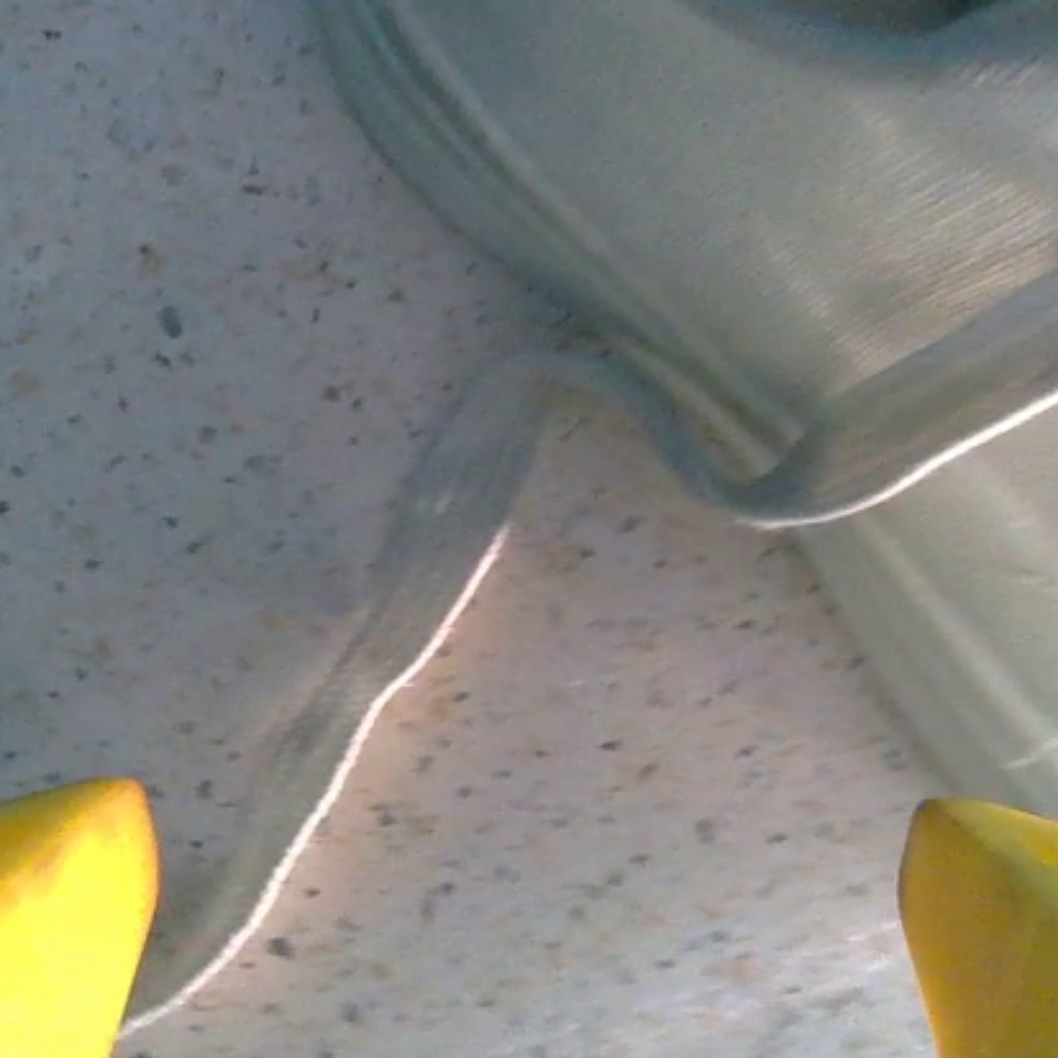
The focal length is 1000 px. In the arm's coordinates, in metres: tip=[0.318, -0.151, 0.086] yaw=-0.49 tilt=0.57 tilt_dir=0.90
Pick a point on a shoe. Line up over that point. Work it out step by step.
Shoe: at (956, 239)
Where the gripper would land: (480, 721)
Offset right in the picture ~ 0.046 m
Offset up in the picture ~ 0.060 m
Picture right, in the arm's axes = (cos(yaw), sin(yaw)) = (cos(-0.49), sin(-0.49)) = (0.882, -0.471)
Picture up, in the arm's axes = (-sin(yaw), cos(yaw)) = (0.471, 0.882)
Move = offset right * picture right + offset up * picture up = 0.046 * (0.882, -0.471) + 0.060 * (0.471, 0.882) = (0.069, 0.031) m
Goal = tip + move = (0.318, -0.151) + (0.069, 0.031) = (0.387, -0.120) m
Distance to move = sqrt(0.069**2 + 0.031**2) = 0.076 m
Lined up before moving (within 0.02 m)? 0.076 >= 0.02, so no
